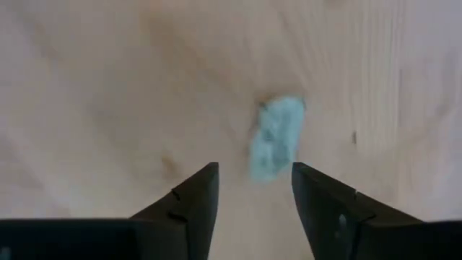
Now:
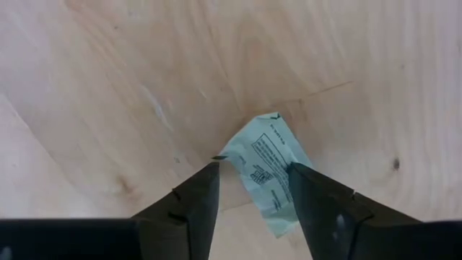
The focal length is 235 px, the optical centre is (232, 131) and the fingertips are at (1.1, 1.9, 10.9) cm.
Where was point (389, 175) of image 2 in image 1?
[350, 148]
